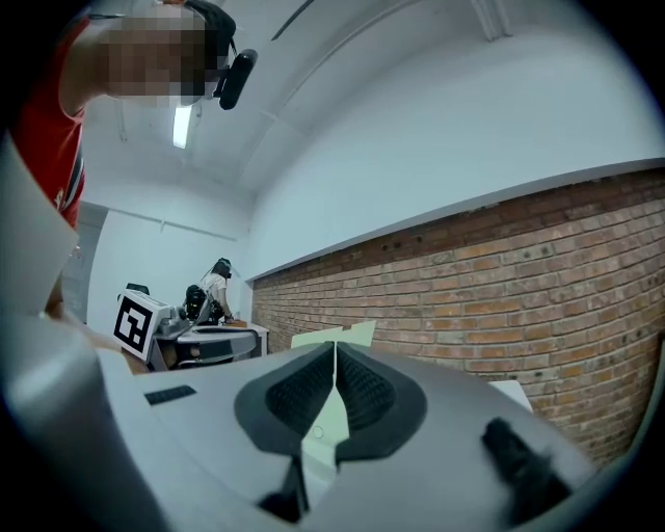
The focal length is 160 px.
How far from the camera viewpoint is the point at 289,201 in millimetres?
1620

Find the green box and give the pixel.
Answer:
(353, 333)

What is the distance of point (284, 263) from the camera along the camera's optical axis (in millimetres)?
1435

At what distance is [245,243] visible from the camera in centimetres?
270.4

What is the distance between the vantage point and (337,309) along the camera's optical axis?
3.469ft

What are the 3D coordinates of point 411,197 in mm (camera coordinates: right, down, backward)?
(365, -320, -652)

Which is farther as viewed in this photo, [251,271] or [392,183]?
[251,271]

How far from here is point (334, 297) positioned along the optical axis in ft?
3.607

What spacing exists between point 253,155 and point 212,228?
1424 mm

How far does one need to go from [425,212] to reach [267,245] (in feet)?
5.744

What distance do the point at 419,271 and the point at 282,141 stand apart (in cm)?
246.1

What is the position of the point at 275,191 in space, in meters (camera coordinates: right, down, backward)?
(-0.839, -1.089, -2.076)

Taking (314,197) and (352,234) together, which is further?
(314,197)

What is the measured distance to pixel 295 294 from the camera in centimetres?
147.0

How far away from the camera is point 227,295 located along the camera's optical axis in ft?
7.468

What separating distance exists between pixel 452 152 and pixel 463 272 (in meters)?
0.555

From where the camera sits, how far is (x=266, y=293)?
2.015 meters

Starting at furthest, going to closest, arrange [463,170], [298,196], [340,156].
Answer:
[298,196]
[340,156]
[463,170]
